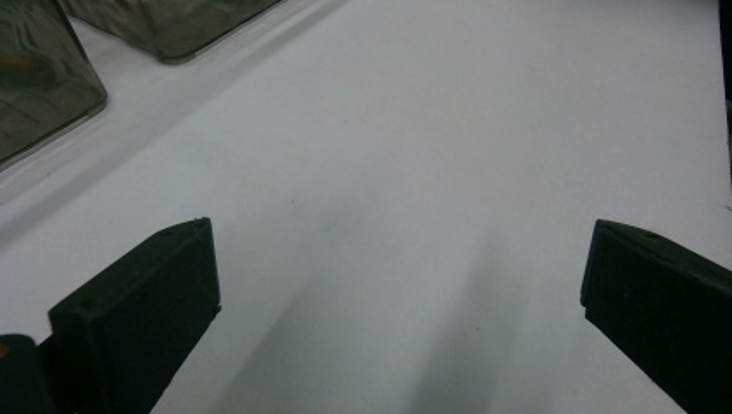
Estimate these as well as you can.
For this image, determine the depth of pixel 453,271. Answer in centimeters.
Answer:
Depth: 13.8 centimeters.
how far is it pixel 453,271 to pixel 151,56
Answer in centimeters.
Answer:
Estimated: 18.3 centimeters.
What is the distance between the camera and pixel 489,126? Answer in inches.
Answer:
7.4 inches from the camera.
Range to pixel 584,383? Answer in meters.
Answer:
That's 0.119 meters.
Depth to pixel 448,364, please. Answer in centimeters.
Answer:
11.8 centimeters from the camera.
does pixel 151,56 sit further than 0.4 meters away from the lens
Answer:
No.
